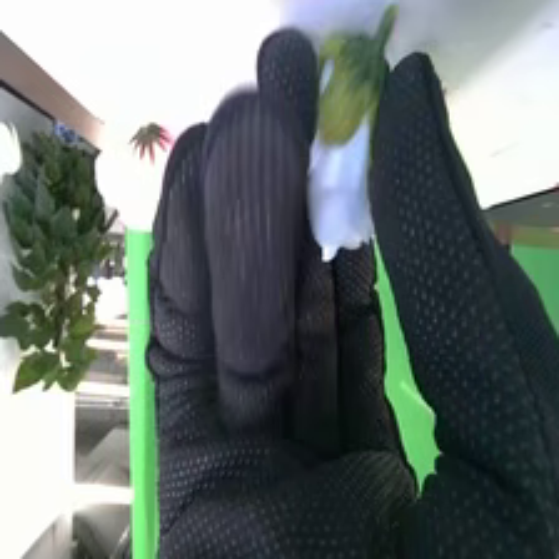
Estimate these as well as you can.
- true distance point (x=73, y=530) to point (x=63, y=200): 2.24 m.
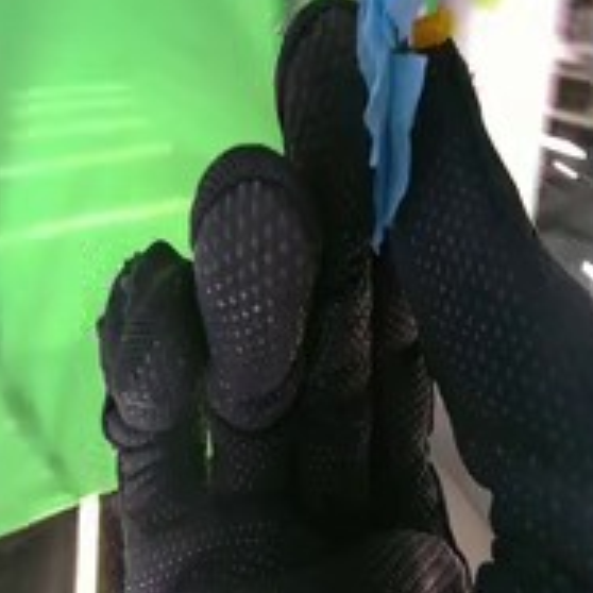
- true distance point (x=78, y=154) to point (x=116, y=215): 0.14 m.
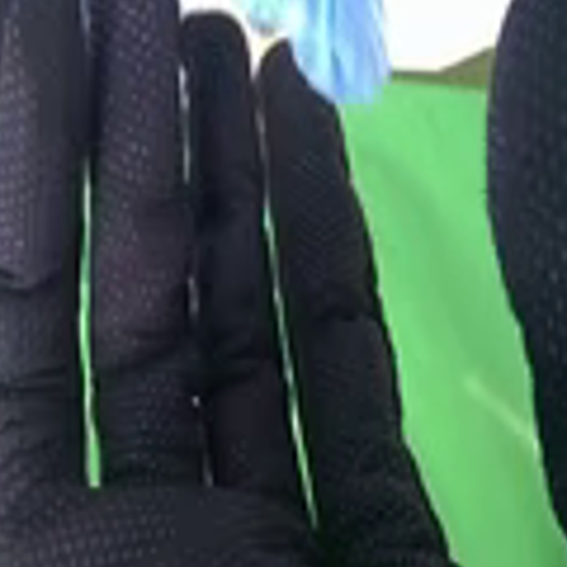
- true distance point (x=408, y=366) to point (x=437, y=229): 0.19 m.
